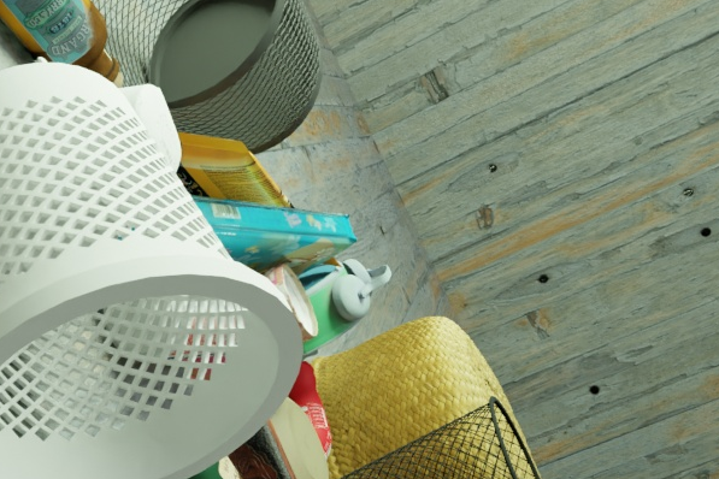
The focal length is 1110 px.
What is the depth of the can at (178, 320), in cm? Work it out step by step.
Opposite edges: (90, 318), (238, 335)
Actual span ≈ 11.6 cm
Span in pixels = √((238 - 90)² + (335 - 318)²) = 149 px
Depth = focal length × actual span / span in pixels = 1110 × 11.6 / 149 = 86.4 cm
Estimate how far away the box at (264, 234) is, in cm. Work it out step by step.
Opposite edges: (204, 221), (356, 240)
Actual span ≈ 13.1 cm
Span in pixels = √((356 - 204)² + (240 - 221)²) = 153 px
Depth = focal length × actual span / span in pixels = 1110 × 13.1 / 153 = 95.0 cm
